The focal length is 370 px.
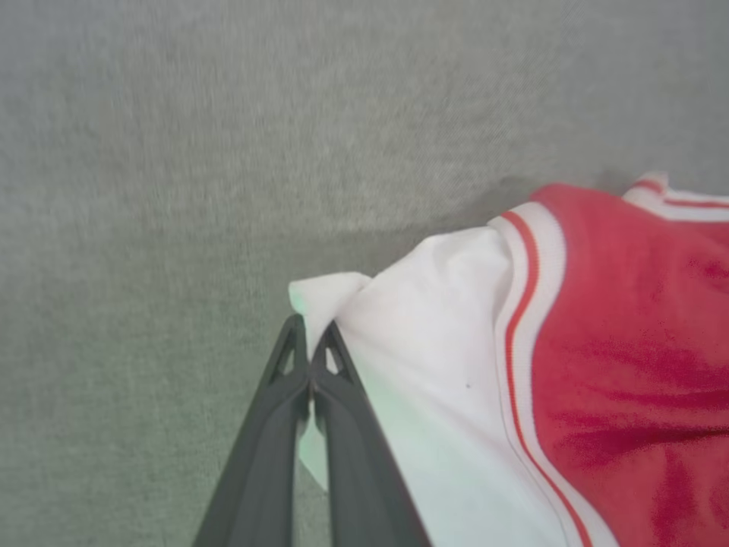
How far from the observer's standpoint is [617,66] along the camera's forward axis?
0.191 metres

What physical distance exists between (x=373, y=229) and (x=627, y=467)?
0.146 metres

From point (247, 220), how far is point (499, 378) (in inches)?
4.59

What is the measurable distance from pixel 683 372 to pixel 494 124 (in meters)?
0.133

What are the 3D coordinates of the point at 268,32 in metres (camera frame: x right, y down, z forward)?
(-0.042, -0.108, 0.158)

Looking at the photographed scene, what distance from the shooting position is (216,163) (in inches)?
5.78

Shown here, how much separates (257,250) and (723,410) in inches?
8.34

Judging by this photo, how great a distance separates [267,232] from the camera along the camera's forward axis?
0.147 m

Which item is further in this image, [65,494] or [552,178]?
[552,178]

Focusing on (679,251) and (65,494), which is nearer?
(65,494)

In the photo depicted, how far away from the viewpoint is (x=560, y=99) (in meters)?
0.181

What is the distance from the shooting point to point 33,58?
0.133 meters

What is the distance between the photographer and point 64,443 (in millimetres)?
127

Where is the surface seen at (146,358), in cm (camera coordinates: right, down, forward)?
(-8.3, 3.3, 13.4)

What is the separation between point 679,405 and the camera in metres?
0.174

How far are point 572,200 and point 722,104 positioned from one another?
0.395 ft

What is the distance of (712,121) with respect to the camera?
0.647ft

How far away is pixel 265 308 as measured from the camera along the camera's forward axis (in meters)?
0.144

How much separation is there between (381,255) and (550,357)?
0.079 m

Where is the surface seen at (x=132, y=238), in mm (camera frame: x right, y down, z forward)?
(-92, -14, 137)
